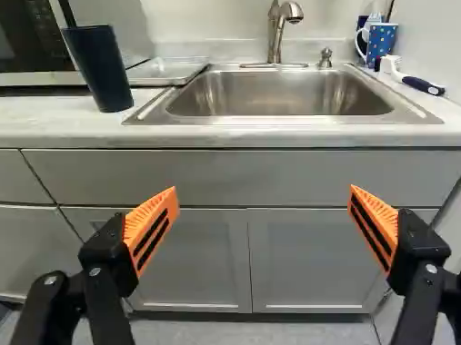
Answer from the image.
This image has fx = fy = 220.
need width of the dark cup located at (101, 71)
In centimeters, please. It measures about 8.4 cm.
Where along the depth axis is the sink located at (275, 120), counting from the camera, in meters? The depth is 0.436 m.
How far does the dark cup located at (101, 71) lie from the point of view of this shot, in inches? I'd say 17.2 in.
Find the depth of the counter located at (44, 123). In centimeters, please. About 45.0 cm.
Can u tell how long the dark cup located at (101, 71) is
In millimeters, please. I'd put the dark cup located at (101, 71) at 169 mm.
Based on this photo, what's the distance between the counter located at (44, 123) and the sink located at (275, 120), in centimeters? 48.8 cm or so.
